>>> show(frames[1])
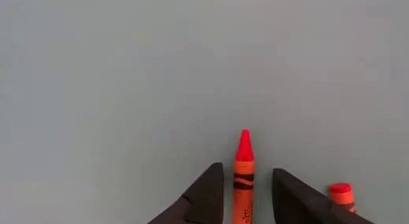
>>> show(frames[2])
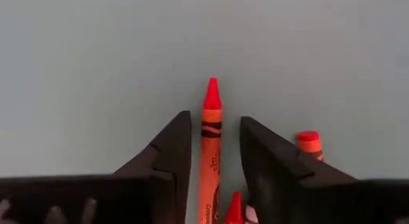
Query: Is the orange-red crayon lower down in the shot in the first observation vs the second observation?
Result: yes
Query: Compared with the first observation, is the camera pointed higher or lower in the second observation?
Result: lower
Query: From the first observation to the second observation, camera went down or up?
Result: down
